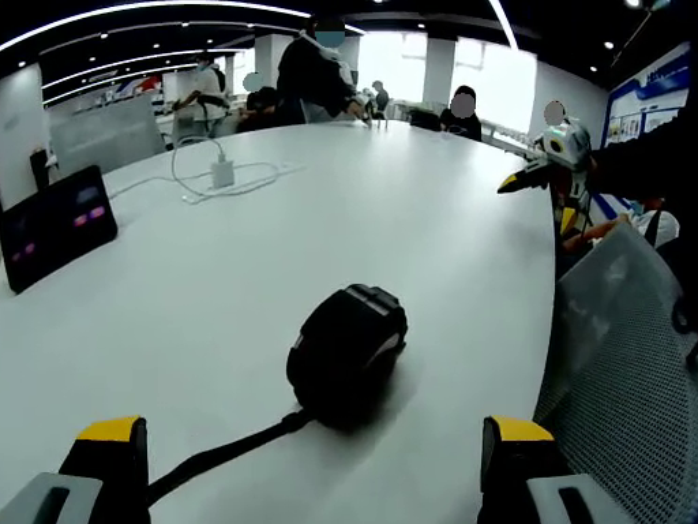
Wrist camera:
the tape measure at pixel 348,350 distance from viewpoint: 15.1cm
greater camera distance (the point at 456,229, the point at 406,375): The point at 456,229
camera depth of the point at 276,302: 28.8cm
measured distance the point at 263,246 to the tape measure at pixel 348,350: 25.9cm
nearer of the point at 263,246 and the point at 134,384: The point at 134,384
